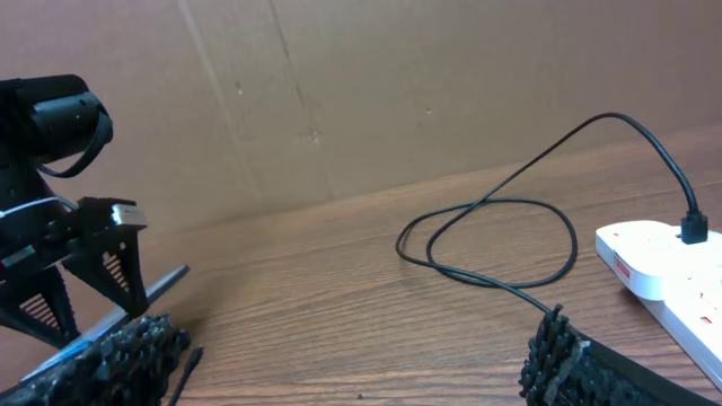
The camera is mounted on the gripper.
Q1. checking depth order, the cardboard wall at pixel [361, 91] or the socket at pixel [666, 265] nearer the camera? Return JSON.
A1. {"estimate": "socket"}

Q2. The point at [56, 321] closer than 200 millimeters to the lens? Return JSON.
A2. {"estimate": false}

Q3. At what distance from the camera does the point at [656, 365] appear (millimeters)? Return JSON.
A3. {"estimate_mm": 246}

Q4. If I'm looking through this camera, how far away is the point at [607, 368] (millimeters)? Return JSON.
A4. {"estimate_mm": 68}

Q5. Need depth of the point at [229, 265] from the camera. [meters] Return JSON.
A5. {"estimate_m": 0.543}

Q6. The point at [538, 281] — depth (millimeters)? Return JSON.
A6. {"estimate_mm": 341}

